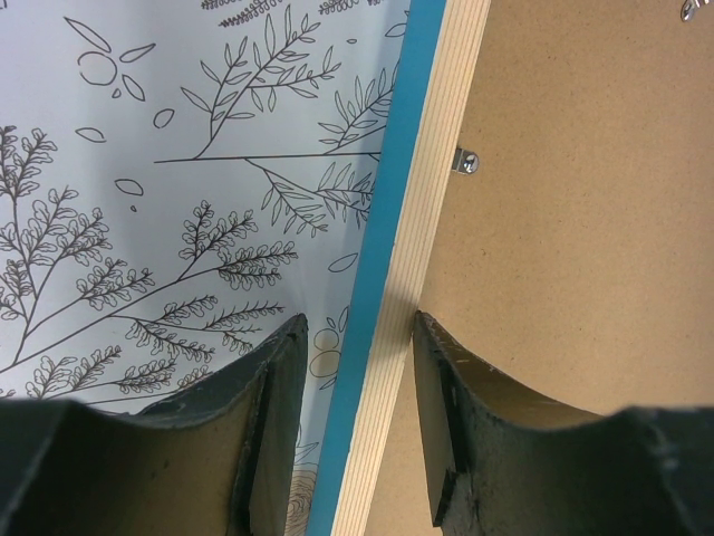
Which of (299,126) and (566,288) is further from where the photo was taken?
(566,288)

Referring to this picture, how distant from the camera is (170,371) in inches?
5.42

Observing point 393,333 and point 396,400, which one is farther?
point 396,400

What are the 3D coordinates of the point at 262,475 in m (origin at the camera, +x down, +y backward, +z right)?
(0.039, -0.082, -0.019)

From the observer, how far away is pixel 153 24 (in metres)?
0.109

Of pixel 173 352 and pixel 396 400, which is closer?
pixel 173 352

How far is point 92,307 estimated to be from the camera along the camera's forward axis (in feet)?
0.402

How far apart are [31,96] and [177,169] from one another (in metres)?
0.035

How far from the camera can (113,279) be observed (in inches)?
4.83

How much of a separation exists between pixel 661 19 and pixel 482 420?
0.606ft

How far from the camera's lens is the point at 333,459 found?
16.2 centimetres

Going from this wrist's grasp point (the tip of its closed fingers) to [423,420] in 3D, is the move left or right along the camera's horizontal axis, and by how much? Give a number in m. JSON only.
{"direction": "right", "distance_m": 0.018}

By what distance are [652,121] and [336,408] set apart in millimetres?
175

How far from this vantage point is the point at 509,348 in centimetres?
18.6

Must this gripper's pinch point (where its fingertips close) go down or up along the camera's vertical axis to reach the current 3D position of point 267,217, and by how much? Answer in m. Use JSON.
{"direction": "up", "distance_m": 0.036}

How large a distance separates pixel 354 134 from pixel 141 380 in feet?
0.334

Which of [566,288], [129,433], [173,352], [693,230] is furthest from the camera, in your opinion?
[693,230]

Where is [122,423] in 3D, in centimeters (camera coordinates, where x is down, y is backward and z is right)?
(1.5, -4.1, -2.3)

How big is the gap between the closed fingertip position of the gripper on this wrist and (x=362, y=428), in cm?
3.6

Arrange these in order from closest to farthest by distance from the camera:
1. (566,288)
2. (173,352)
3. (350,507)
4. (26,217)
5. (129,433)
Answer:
(129,433), (26,217), (173,352), (350,507), (566,288)

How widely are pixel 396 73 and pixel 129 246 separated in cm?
9.6

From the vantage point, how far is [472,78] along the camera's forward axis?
0.457 ft

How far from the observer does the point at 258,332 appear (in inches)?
5.76

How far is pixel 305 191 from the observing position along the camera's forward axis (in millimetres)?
138

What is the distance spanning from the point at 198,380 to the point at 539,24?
163 millimetres

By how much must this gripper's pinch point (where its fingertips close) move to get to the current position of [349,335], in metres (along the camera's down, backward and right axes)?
(0.004, -0.006, -0.003)

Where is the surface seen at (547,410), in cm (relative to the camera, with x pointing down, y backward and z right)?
(2.2, -6.8, 2.9)
